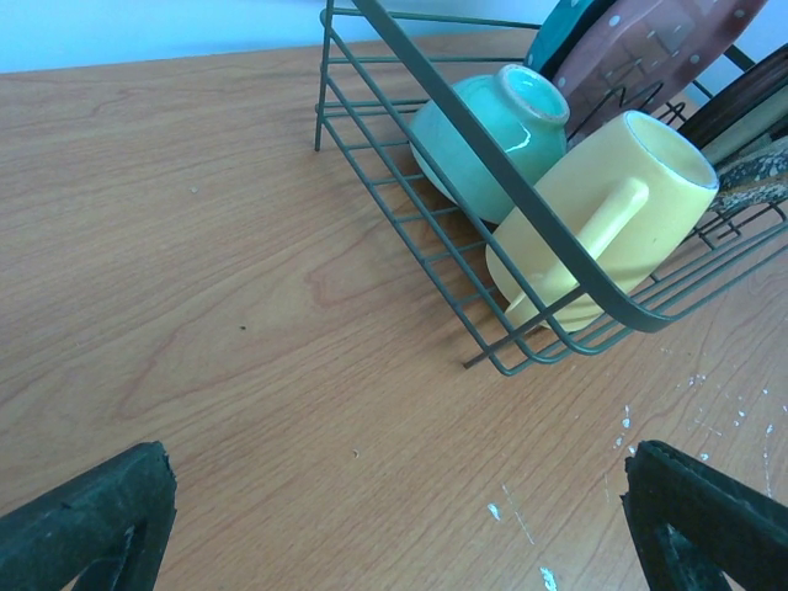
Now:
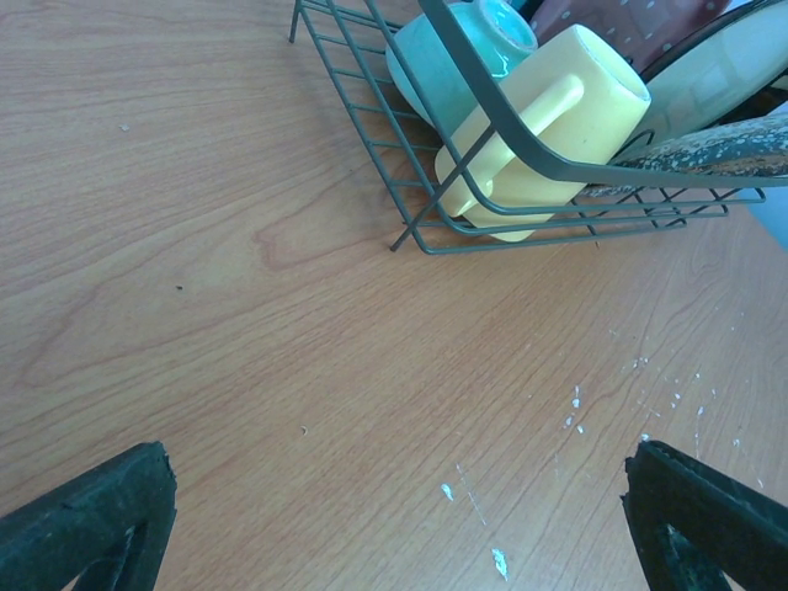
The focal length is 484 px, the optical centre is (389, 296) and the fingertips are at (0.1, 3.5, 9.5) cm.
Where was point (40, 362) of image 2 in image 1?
[132, 397]
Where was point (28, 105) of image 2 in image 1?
[118, 179]
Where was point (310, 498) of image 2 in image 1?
[363, 515]
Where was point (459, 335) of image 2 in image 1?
[502, 359]
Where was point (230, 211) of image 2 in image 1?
[285, 255]
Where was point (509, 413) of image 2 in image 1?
[555, 434]
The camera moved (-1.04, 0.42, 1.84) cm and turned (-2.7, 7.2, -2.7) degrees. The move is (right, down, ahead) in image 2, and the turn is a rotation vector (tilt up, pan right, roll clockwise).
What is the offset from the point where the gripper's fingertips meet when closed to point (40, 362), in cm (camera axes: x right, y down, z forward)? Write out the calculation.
Match in image 1: (132, 397)
Lens distortion: small
With the camera's turn undone = (132, 397) rotated by (2.7, -7.2, 2.7) degrees = (46, 366)
Shift in x = 46 - 40 = 6 px, too small to triangulate
Depth by eye ≈ 16.6 cm
Right of the camera ≈ -12.2 cm
Down from the camera ≈ 2.3 cm
Offset = (right, down, depth) - fingertips = (-12.2, 2.3, 16.6) - (0.1, 3.5, 9.5) = (-12.3, -1.2, 7.1) cm
Is that point where the fingertips would close? no
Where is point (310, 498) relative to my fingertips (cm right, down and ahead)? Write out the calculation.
Match in image 1: (363, 515)
Lens distortion: small
With the camera's turn undone = (363, 515) rotated by (2.7, -7.2, 2.7) degrees = (293, 488)
Shift in x = 293 - 310 = -17 px
Pixels from centre = 293 - 389 = -96 px
Depth = (focal length × move right - pixels from centre × move ahead) / shift = (484 × (-1.04) - (-96) × 1.84) / (-17) = (-503.36 - (-176.64)) / (-17) = -326.72 / (-17) = 19.2 cm
Right of the camera = (x - centre x) × depth / focal length = (310 - 389) × 19.2 / 484 = -3.1 cm
Down from the camera = (y - centre y) × depth / focal length = (498 - 296) × 19.2 / 484 = 8.0 cm
Offset = (right, down, depth) - fingertips = (-3.1, 8.0, 19.2) - (0.1, 3.5, 9.5) = (-3.2, 4.5, 9.7) cm
Is that point where the fingertips would close? no
